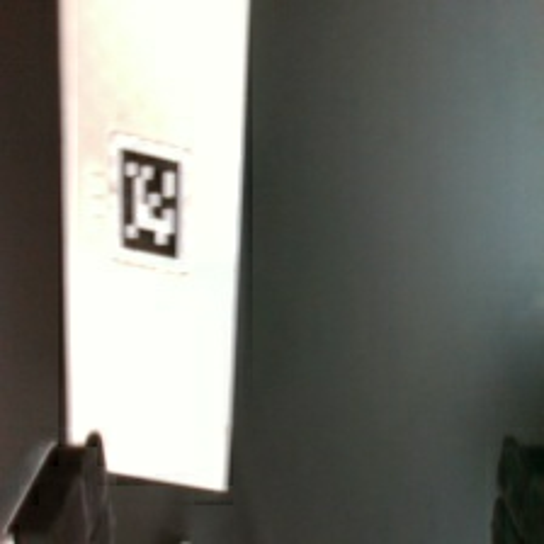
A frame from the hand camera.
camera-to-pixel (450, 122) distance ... 16.1 centimetres.
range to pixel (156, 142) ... 13.1 centimetres.
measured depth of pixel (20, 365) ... 17.2 centimetres.
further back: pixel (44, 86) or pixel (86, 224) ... Pixel (44, 86).
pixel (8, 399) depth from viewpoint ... 17.4 centimetres.
